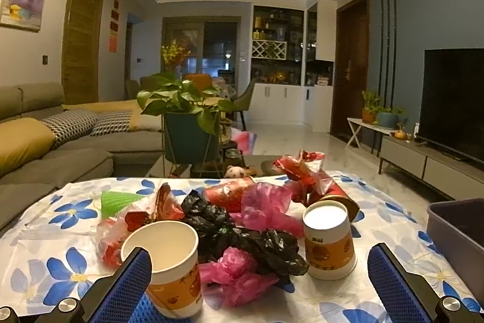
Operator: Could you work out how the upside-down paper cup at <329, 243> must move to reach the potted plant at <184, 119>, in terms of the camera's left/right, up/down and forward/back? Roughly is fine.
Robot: left by 29 cm, then up by 23 cm, then forward by 42 cm
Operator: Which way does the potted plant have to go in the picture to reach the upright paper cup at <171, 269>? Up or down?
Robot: down
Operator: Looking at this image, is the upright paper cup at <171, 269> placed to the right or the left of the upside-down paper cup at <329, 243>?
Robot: left
